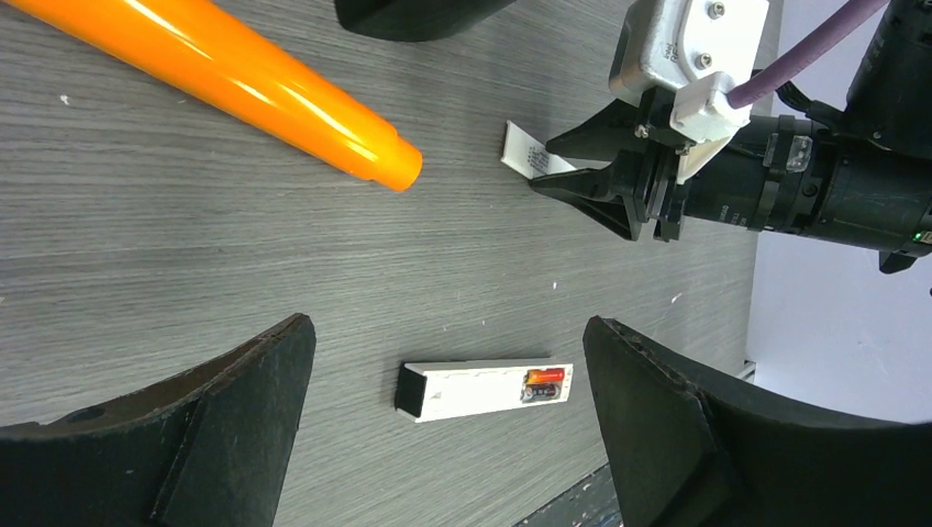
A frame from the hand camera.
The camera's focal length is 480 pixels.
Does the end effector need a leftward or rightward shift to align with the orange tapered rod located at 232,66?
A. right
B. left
B.
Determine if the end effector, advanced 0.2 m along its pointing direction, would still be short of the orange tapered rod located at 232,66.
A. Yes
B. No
B.
